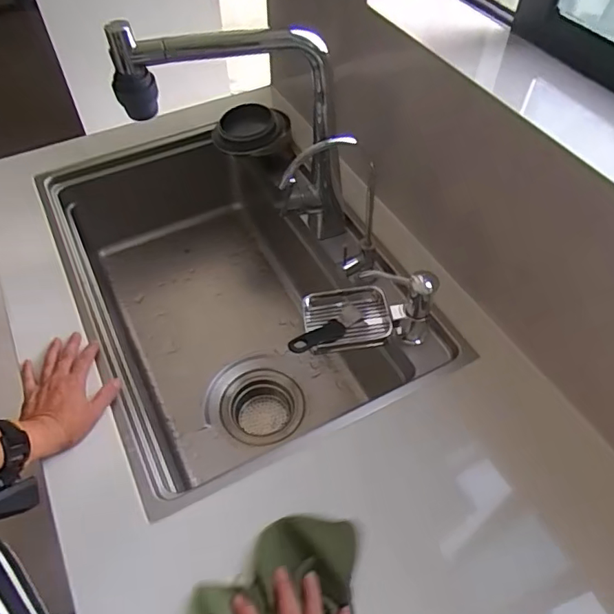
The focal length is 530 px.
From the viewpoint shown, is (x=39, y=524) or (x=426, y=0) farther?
(x=426, y=0)

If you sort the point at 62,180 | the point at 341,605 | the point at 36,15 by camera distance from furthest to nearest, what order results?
the point at 36,15 → the point at 62,180 → the point at 341,605

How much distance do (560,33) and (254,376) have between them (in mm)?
684

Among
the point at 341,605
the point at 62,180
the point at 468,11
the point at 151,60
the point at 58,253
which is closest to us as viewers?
the point at 341,605

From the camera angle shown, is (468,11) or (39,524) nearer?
(39,524)

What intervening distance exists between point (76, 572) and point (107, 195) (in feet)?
2.232

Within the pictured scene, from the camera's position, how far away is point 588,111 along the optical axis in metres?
0.683

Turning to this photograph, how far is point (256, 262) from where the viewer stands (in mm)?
1105

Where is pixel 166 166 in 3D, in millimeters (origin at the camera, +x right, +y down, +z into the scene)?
(-274, -274, 1042)

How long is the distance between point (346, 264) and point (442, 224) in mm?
185

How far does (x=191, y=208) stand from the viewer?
44.33 inches

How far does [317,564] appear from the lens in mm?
550

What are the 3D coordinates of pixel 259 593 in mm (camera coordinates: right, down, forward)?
(-48, 289, 539)

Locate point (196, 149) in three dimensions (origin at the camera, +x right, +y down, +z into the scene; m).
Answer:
(-0.217, -0.308, 1.044)

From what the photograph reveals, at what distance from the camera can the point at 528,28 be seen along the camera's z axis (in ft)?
2.242

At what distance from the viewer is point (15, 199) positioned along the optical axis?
3.023 feet

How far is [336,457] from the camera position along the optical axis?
630 millimetres

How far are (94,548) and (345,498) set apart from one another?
0.908 feet

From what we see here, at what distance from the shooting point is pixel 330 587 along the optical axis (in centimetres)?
53.8

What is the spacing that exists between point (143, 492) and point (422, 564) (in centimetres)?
33.5

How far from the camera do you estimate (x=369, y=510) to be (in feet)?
2.042

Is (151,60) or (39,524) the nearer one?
(39,524)

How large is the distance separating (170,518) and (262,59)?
0.881 meters
